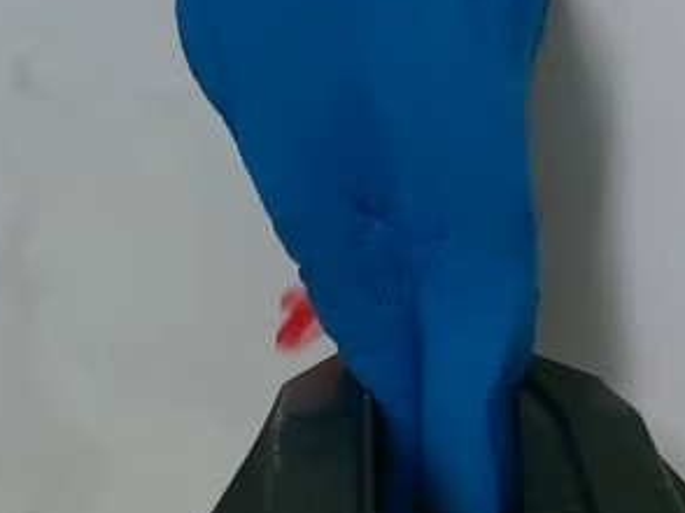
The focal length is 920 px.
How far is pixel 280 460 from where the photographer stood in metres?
0.074

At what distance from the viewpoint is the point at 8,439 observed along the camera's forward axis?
142 mm

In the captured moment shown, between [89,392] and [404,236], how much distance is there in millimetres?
66

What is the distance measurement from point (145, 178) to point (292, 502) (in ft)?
0.193

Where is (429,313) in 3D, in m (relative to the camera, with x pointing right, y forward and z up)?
(0.008, 0.087, -0.005)

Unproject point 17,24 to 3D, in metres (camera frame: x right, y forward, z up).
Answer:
(-0.041, 0.116, 0.029)

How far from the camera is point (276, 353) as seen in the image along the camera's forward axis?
118mm

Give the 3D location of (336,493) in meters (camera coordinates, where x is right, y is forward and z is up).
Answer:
(0.000, 0.070, -0.018)

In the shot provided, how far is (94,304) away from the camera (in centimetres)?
12.7

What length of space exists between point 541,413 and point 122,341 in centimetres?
6.6

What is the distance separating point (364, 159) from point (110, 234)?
47 mm

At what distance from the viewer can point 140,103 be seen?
0.113 meters

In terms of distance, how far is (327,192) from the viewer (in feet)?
0.294

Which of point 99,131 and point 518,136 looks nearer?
point 518,136

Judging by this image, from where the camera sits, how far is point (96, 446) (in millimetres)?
135

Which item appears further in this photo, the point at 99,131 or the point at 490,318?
the point at 99,131

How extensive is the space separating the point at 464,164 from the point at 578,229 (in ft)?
0.072

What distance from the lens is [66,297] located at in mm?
129

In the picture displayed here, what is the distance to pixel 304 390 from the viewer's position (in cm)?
8.5
